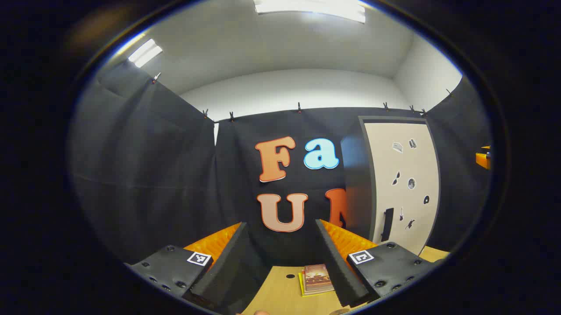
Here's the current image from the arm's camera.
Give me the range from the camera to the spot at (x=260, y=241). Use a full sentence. As far as I can tell, the spot at (x=260, y=241) is 0.777 m from the camera.
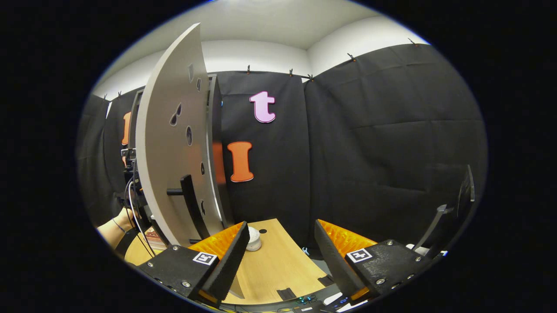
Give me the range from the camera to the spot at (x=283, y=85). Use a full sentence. As far as I can tell, the spot at (x=283, y=85) is 1.017 m from the camera.
